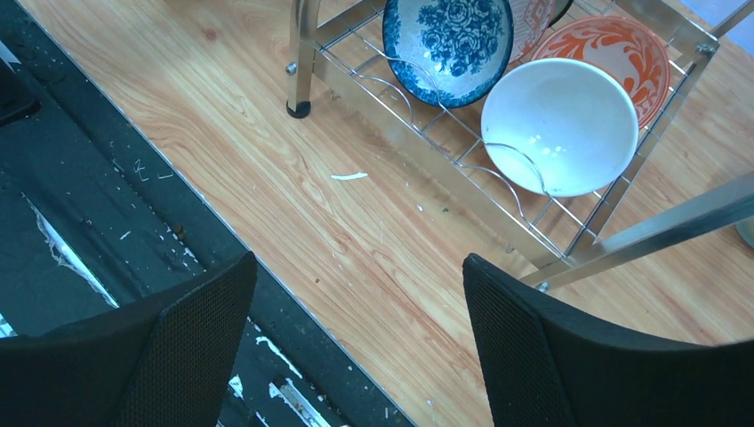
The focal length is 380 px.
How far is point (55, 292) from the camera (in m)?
0.271
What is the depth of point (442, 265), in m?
0.341
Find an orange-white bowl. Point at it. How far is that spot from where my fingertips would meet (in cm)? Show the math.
Where the fingertips would meet: at (358, 261), depth ≈ 14.9 cm
Orange-white bowl: at (605, 40), depth ≈ 33.8 cm
Ahead = object depth − fingertip depth = 33.8 − 14.9 = 18.9 cm
Right of the fingertips ≈ 21.3 cm
Down from the fingertips ≈ -17.1 cm
Total distance = √(ahead² + right² + down²) = √(18.9² + 21.3² + (-17.1)²) = 33.2 cm
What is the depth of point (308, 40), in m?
0.291
